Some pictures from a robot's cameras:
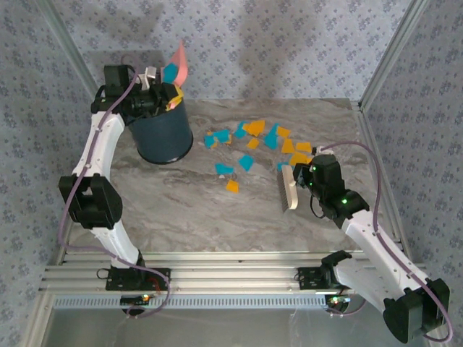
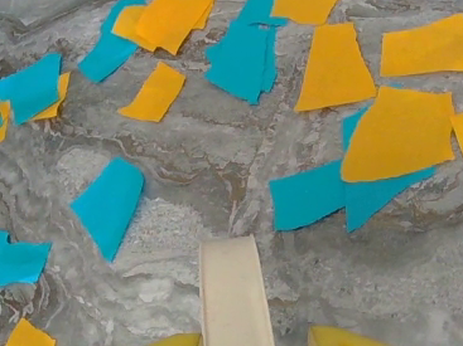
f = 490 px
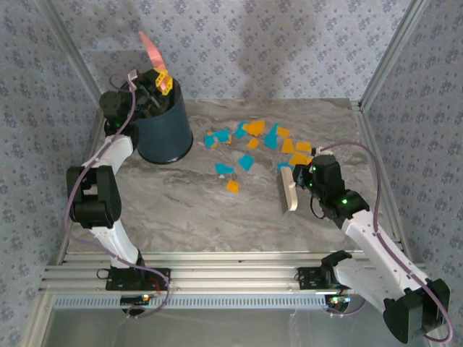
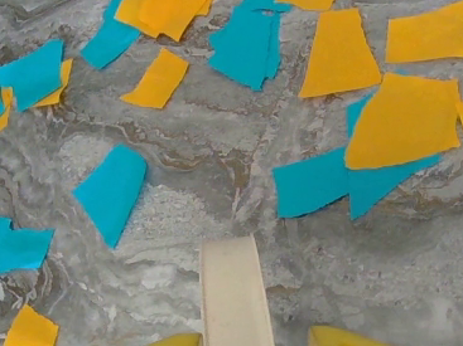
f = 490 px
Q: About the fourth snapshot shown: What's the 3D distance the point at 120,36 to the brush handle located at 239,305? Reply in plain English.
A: roughly 331 mm
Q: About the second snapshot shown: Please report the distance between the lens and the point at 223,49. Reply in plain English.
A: Close to 390 mm.
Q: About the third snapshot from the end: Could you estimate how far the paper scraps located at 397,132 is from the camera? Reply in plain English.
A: Depth: 306 mm.
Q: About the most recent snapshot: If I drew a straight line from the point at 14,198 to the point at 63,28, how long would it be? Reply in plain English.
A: About 173 mm apart.
